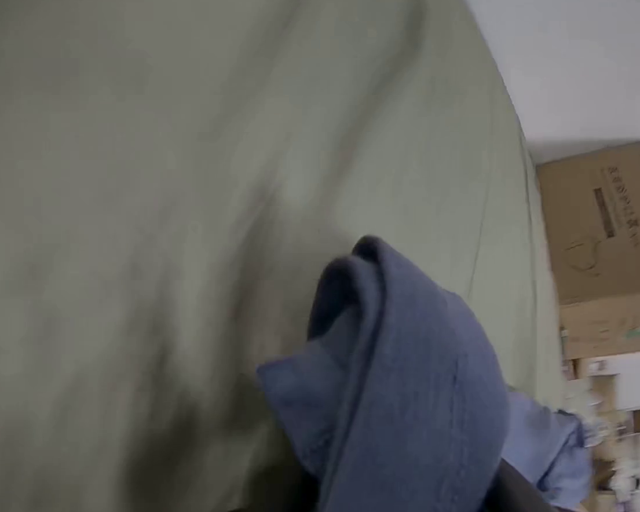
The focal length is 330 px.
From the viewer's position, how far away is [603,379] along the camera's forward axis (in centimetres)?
121.0

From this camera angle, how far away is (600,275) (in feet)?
2.178

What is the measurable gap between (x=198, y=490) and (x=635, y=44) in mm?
1247

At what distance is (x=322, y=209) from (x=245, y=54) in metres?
0.083

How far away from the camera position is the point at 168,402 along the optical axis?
0.087 meters

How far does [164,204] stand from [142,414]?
63 mm

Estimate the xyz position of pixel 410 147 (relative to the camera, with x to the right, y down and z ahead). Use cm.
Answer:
(6.6, -8.4, 23.5)

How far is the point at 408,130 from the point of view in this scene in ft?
0.781

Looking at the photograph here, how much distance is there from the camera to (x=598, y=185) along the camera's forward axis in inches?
31.39

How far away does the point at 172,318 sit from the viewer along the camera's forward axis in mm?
95

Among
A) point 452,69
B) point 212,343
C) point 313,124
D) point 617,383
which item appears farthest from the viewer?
point 617,383

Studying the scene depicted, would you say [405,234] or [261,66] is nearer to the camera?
[261,66]

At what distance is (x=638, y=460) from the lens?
4.548ft

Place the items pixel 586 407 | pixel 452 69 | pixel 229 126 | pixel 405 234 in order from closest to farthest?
1. pixel 229 126
2. pixel 405 234
3. pixel 452 69
4. pixel 586 407

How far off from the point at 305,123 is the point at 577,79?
3.542ft

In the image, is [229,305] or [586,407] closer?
[229,305]

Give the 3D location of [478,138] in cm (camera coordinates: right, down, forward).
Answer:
(21.2, -16.9, 40.4)

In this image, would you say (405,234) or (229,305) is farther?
(405,234)

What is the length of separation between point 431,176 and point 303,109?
138 millimetres

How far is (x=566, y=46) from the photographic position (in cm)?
65.1

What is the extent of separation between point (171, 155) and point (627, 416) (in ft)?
10.681

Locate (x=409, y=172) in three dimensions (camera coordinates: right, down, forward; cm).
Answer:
(6.1, -6.0, 22.4)

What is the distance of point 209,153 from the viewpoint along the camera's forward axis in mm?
116
